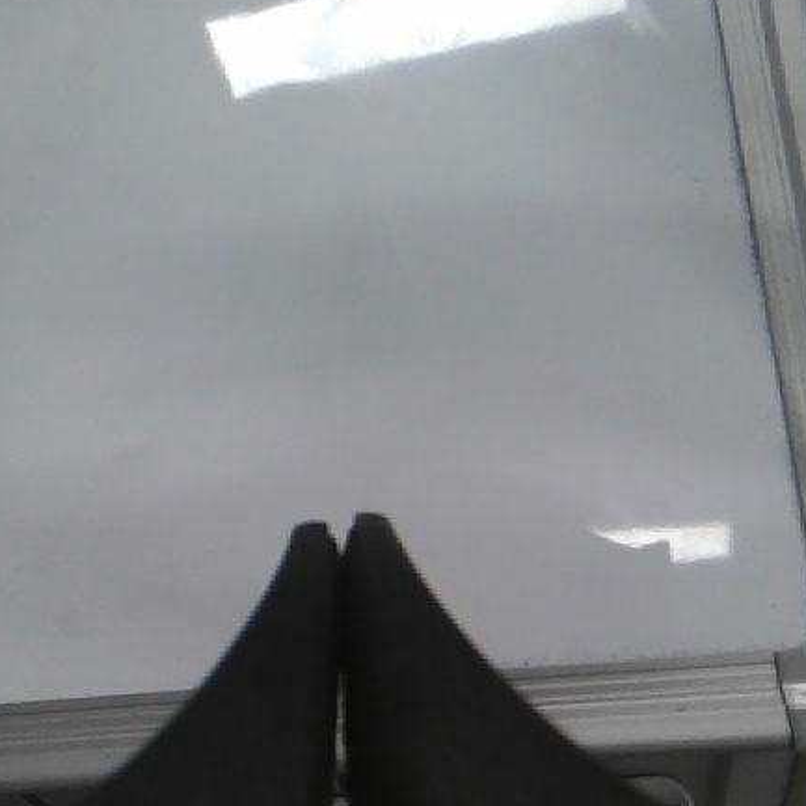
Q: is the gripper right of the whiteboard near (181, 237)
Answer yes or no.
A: Yes
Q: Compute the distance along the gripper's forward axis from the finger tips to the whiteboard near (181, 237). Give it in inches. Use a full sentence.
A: Looking down the gripper's axis, the fingertips are behind the whiteboard near (181, 237) by 5.2 inches.
